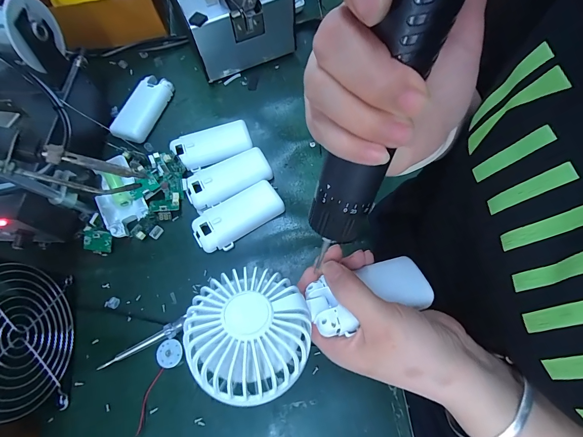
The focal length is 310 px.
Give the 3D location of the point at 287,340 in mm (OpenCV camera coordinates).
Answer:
(-3, 79, 200)

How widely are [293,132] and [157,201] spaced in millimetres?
174

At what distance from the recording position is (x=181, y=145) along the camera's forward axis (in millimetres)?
357

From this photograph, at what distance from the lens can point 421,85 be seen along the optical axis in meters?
0.125

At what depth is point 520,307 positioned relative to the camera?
19.2 cm

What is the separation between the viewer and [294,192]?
34.5 centimetres

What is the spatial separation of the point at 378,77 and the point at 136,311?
299 mm

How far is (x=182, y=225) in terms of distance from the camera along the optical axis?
332 millimetres

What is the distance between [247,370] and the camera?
193 mm

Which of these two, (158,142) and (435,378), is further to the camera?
(158,142)

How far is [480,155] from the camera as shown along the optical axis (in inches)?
8.73

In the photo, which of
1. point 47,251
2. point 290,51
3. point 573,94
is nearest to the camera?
point 573,94

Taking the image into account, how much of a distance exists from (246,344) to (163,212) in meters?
0.190

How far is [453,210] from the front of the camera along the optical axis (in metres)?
0.243

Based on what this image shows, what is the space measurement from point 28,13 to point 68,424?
36.5cm

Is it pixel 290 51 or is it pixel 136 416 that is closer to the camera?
pixel 136 416

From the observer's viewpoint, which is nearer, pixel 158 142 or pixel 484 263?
pixel 484 263

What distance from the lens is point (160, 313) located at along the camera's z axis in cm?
30.1

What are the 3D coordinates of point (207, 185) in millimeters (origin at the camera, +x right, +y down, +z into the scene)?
(-90, -36, 333)

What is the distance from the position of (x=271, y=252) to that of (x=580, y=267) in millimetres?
233

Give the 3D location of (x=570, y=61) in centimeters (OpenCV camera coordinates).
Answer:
(15.7, -8.9, 17.4)

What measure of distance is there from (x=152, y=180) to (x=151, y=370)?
18.9cm

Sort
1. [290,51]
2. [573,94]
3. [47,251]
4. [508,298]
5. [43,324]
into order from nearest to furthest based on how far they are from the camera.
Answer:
[573,94] < [508,298] < [43,324] < [47,251] < [290,51]
